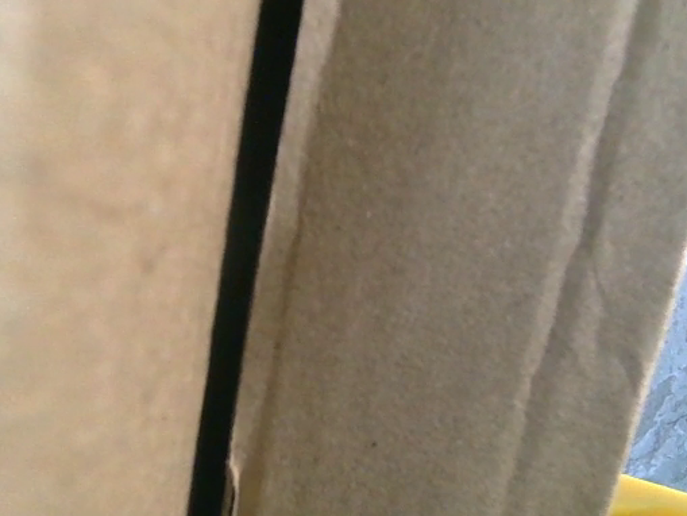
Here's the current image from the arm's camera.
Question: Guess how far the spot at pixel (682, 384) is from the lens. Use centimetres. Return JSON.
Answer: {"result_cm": 19.2}

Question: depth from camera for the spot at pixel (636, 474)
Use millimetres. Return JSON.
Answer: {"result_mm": 198}

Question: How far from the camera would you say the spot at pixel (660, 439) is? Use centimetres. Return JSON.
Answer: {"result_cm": 19.5}

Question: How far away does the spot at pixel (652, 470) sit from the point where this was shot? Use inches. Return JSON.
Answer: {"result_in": 7.8}

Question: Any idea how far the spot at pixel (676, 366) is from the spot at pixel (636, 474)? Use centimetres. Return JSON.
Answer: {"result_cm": 4.5}

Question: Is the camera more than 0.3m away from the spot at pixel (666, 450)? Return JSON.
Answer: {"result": false}

